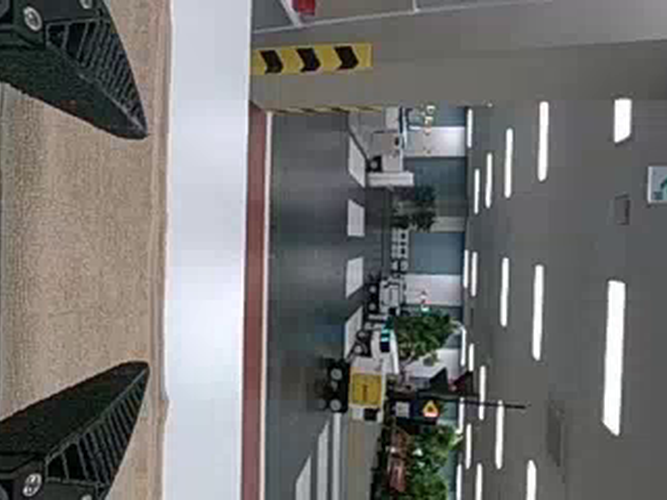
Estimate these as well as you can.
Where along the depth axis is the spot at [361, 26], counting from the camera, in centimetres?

212.1 cm

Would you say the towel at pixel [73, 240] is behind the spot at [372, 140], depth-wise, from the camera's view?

No

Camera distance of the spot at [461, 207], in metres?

12.617 m

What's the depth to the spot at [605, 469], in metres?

3.971 m

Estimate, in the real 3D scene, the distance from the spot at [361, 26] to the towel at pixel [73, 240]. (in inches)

82.7 in

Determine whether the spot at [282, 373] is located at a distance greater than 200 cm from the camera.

Yes

